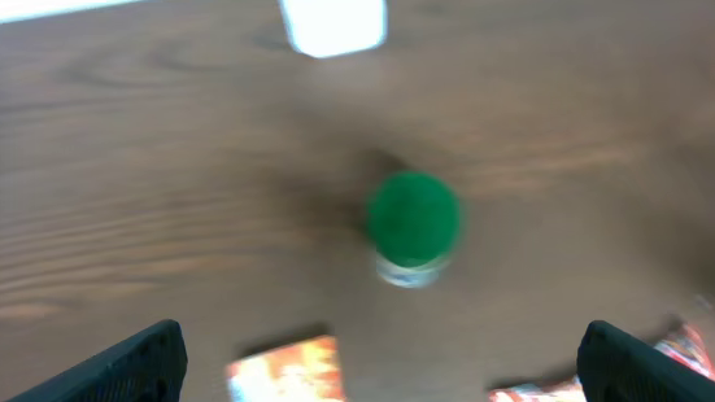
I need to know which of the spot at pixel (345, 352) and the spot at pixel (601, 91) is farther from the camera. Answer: the spot at pixel (601, 91)
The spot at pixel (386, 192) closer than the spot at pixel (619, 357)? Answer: nope
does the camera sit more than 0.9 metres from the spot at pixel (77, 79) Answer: nope
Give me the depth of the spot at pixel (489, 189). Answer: about 0.39 metres
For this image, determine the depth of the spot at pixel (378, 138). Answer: about 0.42 metres
